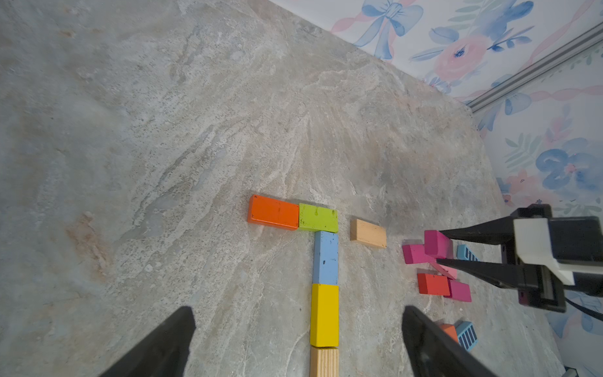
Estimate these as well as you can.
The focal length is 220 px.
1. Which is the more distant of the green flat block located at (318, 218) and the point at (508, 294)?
Of the green flat block located at (318, 218) and the point at (508, 294), the camera is farther from the point at (508, 294).
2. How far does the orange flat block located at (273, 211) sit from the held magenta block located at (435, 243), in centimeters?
As the crow flies, the held magenta block located at (435, 243) to the orange flat block located at (273, 211) is 20.4 cm.
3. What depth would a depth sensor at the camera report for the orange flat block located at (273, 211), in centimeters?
In this image, the depth of the orange flat block located at (273, 211) is roughly 25.7 cm.
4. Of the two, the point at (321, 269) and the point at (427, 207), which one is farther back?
In this photo, of the point at (321, 269) and the point at (427, 207), the more distant one is the point at (427, 207).
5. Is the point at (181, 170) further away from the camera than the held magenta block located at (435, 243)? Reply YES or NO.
NO.
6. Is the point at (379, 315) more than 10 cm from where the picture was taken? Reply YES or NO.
YES.
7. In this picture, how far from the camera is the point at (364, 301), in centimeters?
The distance between the lens and the point at (364, 301) is 29.7 cm.
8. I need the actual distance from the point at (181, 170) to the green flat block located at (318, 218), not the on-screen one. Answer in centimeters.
The distance separating the point at (181, 170) and the green flat block located at (318, 218) is roughly 16.9 cm.
